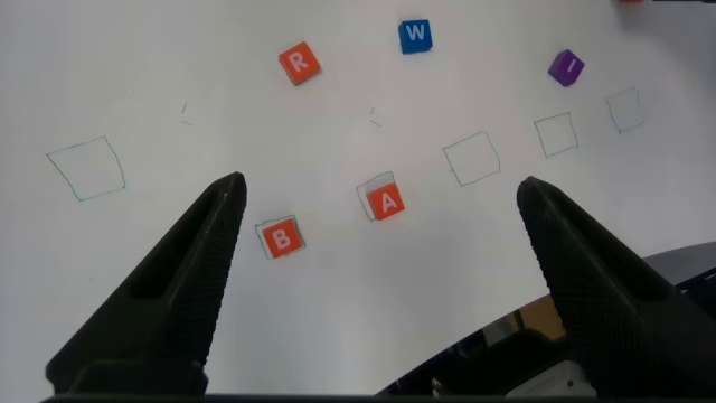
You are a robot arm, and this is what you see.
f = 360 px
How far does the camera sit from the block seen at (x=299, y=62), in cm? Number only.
34.9

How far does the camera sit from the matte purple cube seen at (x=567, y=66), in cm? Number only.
41.7

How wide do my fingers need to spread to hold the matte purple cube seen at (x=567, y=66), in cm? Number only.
3.5

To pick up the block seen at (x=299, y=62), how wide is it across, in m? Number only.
0.031

